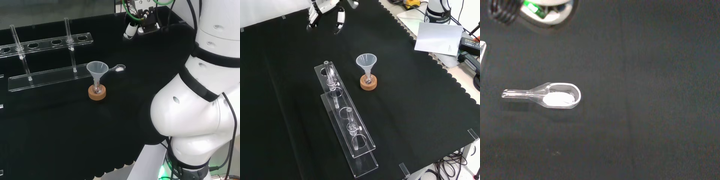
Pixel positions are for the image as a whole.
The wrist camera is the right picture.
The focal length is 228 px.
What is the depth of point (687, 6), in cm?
47.4
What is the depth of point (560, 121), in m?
0.32
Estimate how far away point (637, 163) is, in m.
0.30
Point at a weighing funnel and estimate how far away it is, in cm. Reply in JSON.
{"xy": [557, 98], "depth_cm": 32.4}
